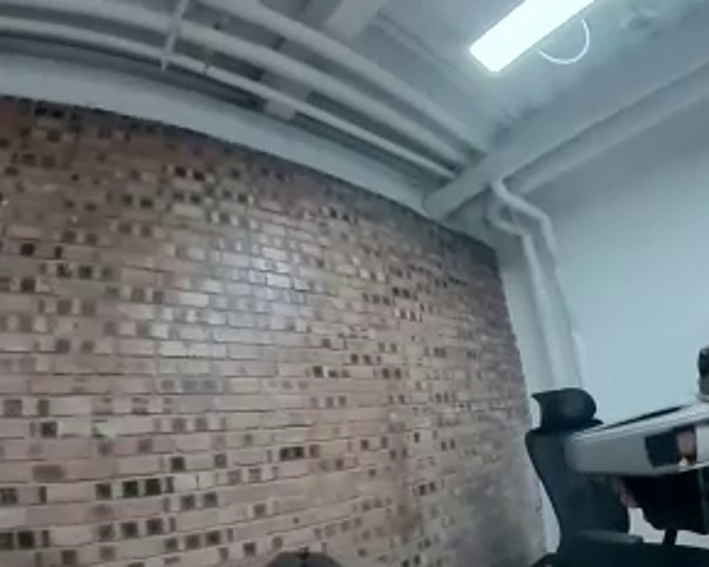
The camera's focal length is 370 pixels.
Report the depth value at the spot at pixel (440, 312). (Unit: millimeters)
2088 mm

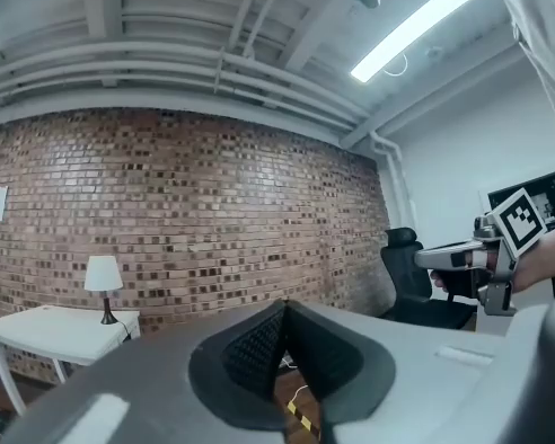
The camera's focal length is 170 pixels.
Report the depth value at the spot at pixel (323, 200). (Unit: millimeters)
1745 mm

